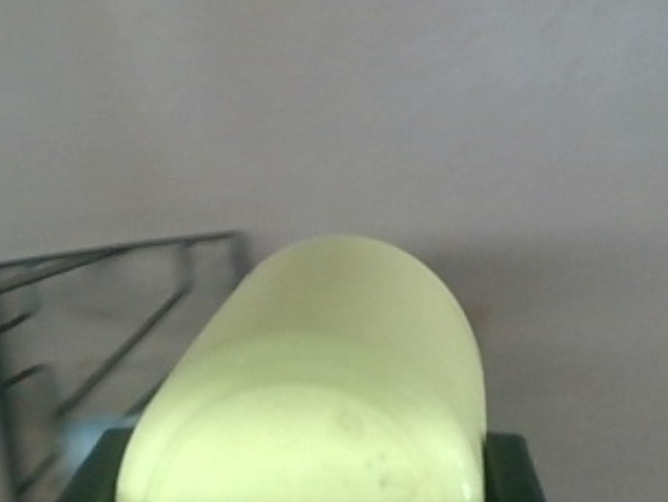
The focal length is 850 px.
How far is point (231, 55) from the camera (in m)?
0.390
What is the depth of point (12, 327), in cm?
39.9
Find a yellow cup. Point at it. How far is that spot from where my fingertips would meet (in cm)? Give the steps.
Where the fingertips would meet: pixel (319, 472), depth ≈ 16.4 cm
Yellow cup: pixel (298, 483), depth ≈ 12.2 cm
Forward = object depth − fingertip depth = 12.2 − 16.4 = -4.2 cm
Right of the fingertips ≈ 0.0 cm
Down from the fingertips ≈ -1.4 cm
Straight-line distance = √(forward² + right² + down²) = √((-4.2)² + 0.0² + (-1.4)²) = 4.4 cm
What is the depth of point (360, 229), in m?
0.386
